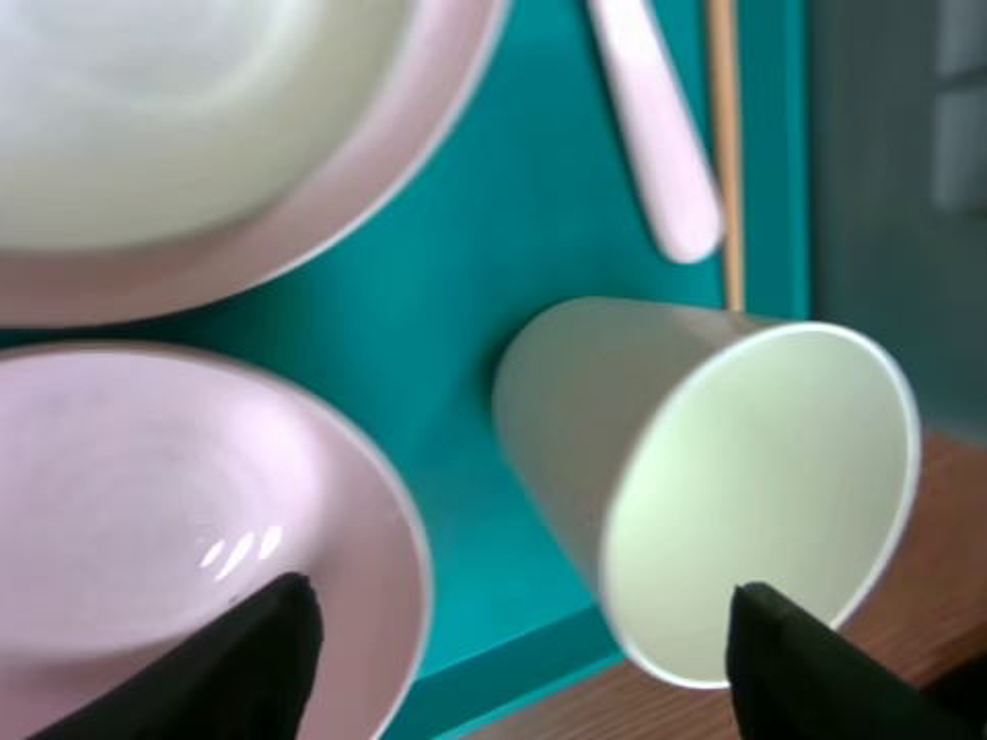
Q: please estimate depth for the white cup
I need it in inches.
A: The camera is 7.1in from the white cup.
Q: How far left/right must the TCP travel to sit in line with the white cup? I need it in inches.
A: 2.0in to the right.
